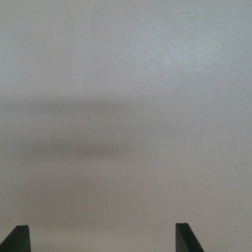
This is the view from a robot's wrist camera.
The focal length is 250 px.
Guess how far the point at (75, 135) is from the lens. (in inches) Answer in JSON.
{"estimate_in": 22.8}
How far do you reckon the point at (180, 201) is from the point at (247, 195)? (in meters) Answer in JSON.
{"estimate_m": 0.161}
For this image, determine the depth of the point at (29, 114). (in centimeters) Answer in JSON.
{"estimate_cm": 57.5}
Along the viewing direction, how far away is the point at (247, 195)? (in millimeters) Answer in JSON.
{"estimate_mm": 589}
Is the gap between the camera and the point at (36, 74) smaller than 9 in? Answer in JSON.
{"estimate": false}
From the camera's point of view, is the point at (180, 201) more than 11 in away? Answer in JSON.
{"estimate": true}
